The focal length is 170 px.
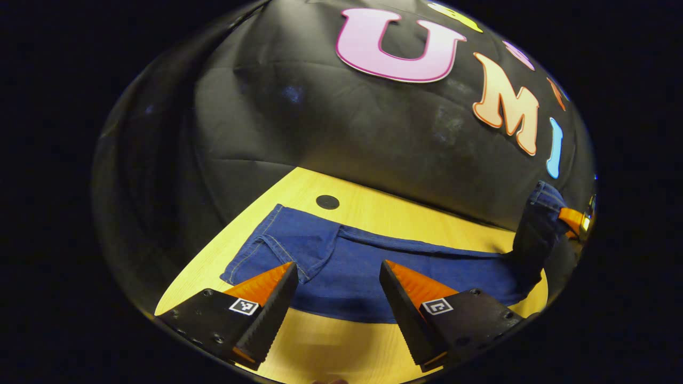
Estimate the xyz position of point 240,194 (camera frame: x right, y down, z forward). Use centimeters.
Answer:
(-36.3, -0.2, 53.9)

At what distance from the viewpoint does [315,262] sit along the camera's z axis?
226 millimetres

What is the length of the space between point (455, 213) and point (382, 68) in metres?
0.500

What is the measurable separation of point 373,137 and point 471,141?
9.85 inches

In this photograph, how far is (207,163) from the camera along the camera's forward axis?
0.447 m

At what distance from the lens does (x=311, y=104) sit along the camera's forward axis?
1.194ft

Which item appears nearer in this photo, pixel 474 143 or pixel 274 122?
pixel 474 143

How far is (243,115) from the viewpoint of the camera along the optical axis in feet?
1.283

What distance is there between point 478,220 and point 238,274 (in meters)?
0.642

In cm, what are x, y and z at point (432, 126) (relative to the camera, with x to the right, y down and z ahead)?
(20.9, -17.9, 32.2)

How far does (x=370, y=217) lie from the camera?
14.64 inches

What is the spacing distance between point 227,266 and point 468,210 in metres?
0.607

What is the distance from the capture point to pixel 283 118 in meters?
0.399

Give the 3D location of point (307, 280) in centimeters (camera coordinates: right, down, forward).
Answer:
(-4.5, 13.0, 19.8)

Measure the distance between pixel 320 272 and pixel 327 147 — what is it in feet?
1.122

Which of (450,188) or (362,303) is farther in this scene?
(450,188)

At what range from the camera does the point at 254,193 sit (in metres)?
0.540

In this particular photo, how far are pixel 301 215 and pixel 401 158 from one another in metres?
0.281

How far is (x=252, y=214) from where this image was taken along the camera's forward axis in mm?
293

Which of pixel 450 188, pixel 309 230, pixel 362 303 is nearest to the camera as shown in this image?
pixel 362 303

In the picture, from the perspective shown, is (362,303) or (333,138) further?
(333,138)

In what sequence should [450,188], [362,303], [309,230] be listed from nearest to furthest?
[362,303] < [309,230] < [450,188]

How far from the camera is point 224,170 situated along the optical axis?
0.478m
